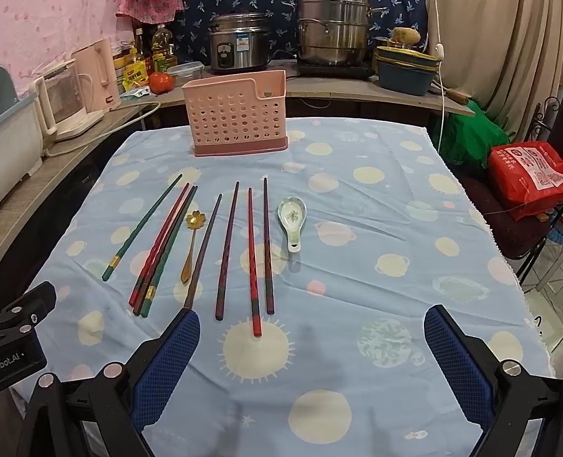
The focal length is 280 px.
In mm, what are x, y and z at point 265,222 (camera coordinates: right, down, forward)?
(-21, -8, 360)

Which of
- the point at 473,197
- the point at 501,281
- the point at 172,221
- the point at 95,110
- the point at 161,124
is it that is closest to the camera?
the point at 501,281

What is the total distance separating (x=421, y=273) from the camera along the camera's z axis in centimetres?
28.3

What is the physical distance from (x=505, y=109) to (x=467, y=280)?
1.274 m

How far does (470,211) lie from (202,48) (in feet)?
4.607

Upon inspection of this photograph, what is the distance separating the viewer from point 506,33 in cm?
68.7

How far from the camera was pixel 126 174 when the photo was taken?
50.4cm

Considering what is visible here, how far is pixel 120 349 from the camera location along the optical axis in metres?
0.234

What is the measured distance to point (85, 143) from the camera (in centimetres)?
50.2

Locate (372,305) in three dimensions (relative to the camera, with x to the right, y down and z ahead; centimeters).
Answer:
(9.0, 7.7, 26.0)

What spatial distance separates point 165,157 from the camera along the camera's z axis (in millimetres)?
537

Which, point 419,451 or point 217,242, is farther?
point 217,242

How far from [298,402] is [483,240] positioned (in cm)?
31.7

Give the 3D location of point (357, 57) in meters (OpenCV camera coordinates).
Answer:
(0.262, -0.633, 0.862)

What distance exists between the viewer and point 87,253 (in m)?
0.341

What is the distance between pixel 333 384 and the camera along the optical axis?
20.5cm

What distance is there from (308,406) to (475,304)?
20.7 cm

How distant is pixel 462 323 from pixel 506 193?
32.92 inches

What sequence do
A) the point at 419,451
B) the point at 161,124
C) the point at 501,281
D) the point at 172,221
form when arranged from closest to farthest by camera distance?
the point at 419,451
the point at 501,281
the point at 172,221
the point at 161,124

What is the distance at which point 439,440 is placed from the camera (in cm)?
15.0

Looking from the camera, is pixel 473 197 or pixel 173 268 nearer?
pixel 173 268

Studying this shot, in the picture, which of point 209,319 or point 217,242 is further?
point 217,242

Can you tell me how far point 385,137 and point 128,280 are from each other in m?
0.546
